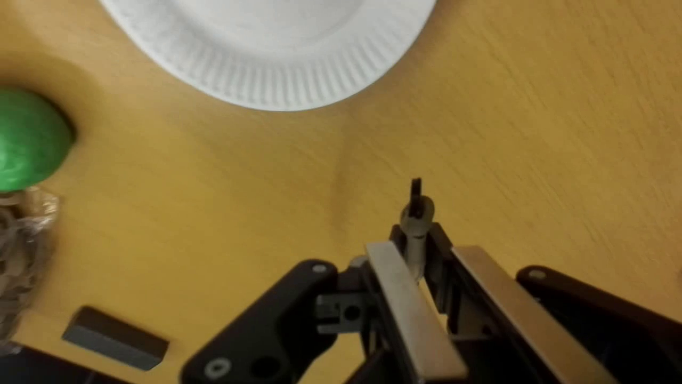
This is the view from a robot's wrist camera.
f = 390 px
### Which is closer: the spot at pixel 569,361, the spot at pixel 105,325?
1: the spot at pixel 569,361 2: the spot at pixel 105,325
1

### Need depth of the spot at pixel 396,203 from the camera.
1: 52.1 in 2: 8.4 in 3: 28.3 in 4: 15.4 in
4

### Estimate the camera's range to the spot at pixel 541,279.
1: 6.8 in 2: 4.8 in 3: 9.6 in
2

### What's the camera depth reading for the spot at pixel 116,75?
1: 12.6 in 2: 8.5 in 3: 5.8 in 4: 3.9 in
1

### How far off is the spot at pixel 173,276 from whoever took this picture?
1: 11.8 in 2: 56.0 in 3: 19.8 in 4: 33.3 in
3

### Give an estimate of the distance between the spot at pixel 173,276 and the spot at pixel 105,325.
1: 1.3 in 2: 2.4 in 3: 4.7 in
3

